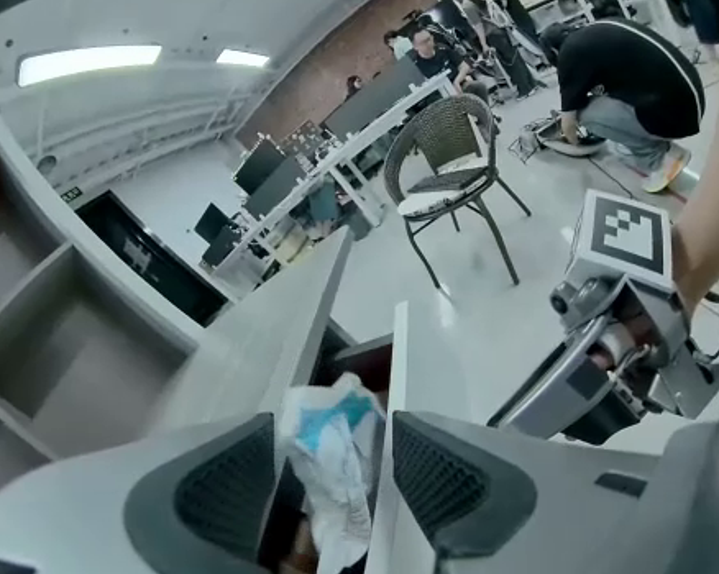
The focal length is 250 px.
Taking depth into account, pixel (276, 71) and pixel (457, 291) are 5.10 m apart.
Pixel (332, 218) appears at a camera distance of 3.03 m.
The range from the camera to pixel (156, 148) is 2.82 m.
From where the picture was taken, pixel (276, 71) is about 3.56 m away.
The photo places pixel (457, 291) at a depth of 1.13 m.
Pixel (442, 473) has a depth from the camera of 0.07 m.
